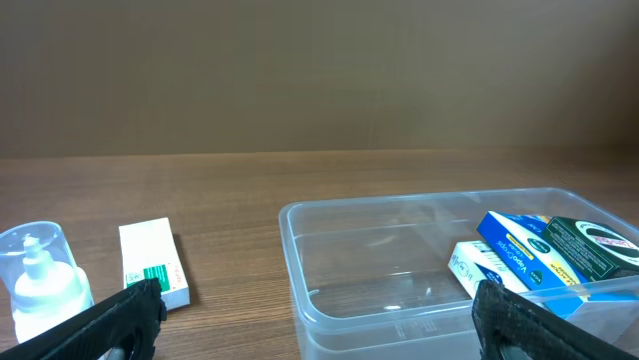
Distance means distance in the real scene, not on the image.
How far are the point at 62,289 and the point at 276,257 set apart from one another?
0.21 meters

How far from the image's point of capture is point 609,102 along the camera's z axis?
75.2 cm

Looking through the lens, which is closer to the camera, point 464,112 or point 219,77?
point 219,77

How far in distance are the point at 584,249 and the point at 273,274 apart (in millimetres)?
287

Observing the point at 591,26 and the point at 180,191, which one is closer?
the point at 180,191

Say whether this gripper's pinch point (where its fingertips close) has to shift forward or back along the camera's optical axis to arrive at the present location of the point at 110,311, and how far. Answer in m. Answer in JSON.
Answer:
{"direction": "back", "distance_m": 0.023}

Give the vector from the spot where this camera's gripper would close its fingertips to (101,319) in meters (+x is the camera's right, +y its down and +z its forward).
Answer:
(-0.046, -0.004, -0.026)

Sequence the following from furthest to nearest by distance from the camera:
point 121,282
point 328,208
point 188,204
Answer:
point 188,204
point 121,282
point 328,208

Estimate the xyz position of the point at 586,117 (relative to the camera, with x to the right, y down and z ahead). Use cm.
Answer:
(62.9, -15.0, 75.9)

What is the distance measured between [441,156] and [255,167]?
382 mm

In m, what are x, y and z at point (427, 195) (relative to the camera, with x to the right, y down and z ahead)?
(0.105, 0.014, 0.318)

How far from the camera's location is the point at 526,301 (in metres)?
0.08

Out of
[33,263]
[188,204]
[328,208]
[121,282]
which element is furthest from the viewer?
[188,204]

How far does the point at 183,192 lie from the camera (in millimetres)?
480

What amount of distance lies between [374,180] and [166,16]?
1.356 feet

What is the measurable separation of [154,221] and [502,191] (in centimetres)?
37.9

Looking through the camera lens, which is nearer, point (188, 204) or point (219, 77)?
point (188, 204)

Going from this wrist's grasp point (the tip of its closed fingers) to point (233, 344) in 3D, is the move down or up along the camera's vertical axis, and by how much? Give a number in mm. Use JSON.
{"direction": "down", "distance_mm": 103}

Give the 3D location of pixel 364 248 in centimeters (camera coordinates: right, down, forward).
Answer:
(4.4, 6.8, 32.8)

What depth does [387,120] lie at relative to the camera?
649 millimetres

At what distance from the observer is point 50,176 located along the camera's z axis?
1.609 ft

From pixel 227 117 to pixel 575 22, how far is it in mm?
700

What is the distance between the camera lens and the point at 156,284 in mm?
91

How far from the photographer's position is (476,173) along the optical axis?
60.9cm

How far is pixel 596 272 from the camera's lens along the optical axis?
10.14 inches

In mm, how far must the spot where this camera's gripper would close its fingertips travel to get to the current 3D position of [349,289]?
254

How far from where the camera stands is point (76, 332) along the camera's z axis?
63 millimetres
